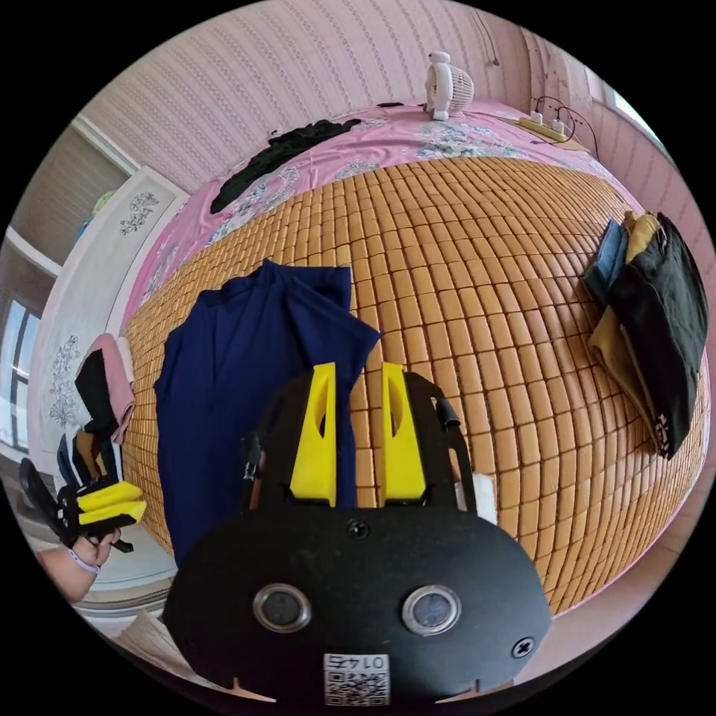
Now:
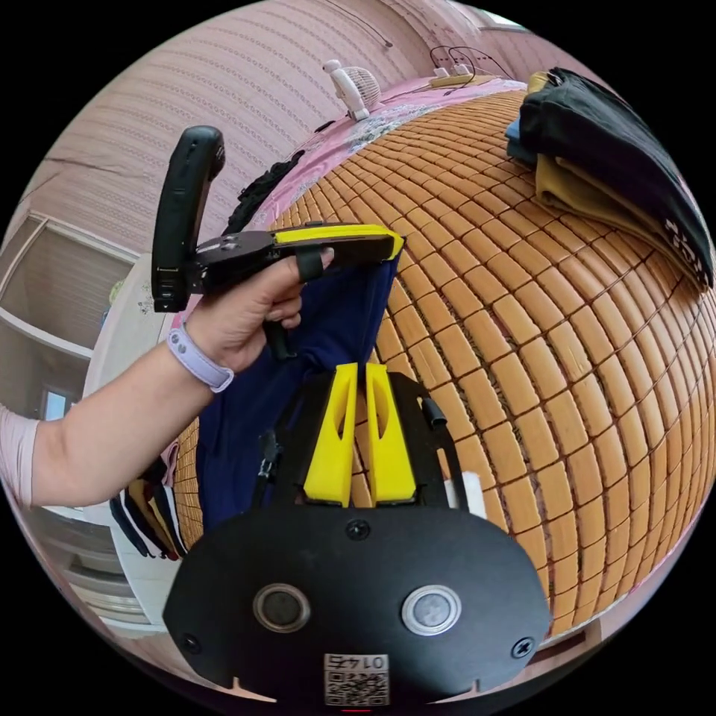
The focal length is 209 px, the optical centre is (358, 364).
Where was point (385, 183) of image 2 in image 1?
[461, 228]
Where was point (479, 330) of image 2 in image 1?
[502, 441]
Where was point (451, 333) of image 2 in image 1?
[483, 435]
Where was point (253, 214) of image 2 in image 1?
[280, 164]
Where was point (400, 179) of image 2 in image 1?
[479, 233]
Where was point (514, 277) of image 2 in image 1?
[541, 407]
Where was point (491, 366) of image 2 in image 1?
[500, 470]
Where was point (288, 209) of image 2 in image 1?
[330, 184]
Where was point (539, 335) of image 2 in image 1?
[537, 458]
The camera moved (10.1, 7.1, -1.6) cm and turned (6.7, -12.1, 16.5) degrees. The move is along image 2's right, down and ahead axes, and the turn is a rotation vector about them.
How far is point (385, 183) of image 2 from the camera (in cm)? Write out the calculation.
In image 1: (461, 228)
Lens distortion: too large to triangulate
Depth ≈ 25.5 cm
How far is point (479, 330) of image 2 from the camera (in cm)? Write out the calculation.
In image 1: (502, 441)
Lens distortion: too large to triangulate
Depth ≈ 14.4 cm
